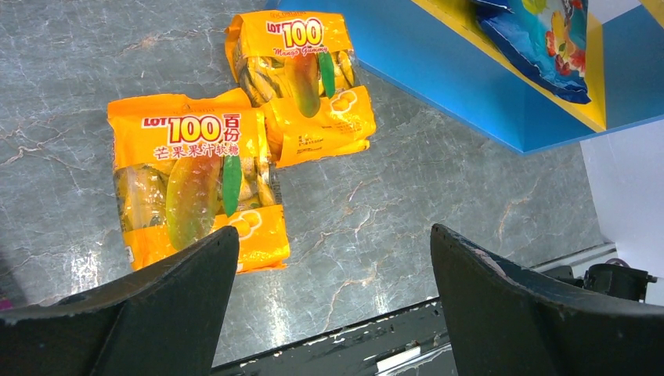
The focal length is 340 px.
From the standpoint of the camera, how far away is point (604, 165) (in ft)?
2.412

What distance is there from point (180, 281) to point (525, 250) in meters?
0.624

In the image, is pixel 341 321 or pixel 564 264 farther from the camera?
pixel 564 264

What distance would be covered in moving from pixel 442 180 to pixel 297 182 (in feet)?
0.778

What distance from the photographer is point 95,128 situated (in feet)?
1.020

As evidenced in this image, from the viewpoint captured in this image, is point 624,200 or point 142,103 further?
point 624,200

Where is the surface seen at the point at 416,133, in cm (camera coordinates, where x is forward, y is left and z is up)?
(50.6, -11.9, 8.3)

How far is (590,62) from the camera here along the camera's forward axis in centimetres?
50.9

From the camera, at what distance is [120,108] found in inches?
10.50

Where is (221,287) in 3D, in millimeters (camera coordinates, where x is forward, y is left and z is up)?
(125, 43, -37)

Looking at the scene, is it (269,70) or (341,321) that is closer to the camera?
(269,70)

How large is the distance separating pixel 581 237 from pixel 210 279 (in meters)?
0.787

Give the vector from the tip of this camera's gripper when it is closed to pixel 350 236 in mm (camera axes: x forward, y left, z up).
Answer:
(273, -18, -40)

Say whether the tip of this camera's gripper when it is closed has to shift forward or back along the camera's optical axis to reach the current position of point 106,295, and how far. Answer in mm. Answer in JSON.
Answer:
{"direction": "back", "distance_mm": 74}

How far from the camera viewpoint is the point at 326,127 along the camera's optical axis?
360 millimetres

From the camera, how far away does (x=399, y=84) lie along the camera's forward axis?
497 mm

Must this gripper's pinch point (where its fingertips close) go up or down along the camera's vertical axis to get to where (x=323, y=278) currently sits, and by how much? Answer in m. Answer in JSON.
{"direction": "down", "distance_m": 0.086}

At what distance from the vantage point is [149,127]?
0.269 metres

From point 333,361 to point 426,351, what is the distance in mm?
138

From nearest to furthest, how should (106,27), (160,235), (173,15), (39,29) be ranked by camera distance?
(160,235), (39,29), (106,27), (173,15)

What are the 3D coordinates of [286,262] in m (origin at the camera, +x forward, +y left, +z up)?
(0.377, 0.057, -0.082)

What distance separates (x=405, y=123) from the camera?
498mm

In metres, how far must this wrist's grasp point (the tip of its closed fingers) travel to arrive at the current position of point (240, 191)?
0.185

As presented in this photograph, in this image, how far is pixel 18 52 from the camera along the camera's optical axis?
29.3 cm

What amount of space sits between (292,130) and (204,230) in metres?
0.127

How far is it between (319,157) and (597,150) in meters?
0.698

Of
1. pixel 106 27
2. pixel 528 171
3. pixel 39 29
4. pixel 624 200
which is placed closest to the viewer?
pixel 39 29
